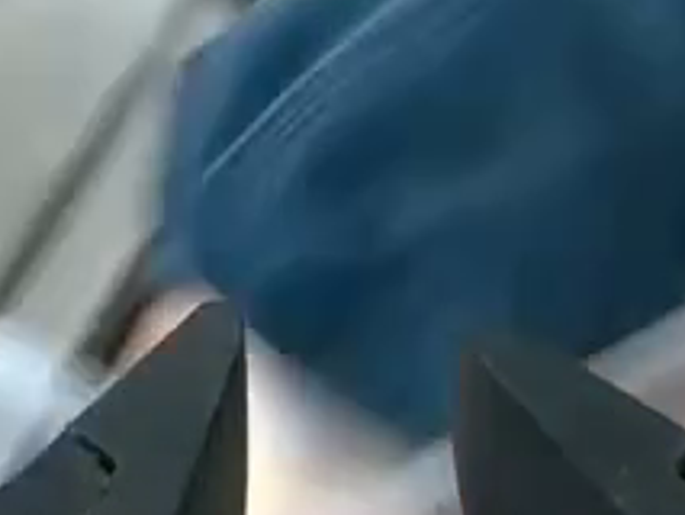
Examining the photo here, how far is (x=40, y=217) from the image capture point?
6.545 feet

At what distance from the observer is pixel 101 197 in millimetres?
1962

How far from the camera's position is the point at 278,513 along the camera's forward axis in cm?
47.5

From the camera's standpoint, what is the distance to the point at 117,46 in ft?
7.278

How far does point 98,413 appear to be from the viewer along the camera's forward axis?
0.080 m

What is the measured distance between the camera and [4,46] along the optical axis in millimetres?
2398

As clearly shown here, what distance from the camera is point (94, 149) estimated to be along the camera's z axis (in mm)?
2045

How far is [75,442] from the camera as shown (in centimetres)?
7.5

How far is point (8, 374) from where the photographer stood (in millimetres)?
399
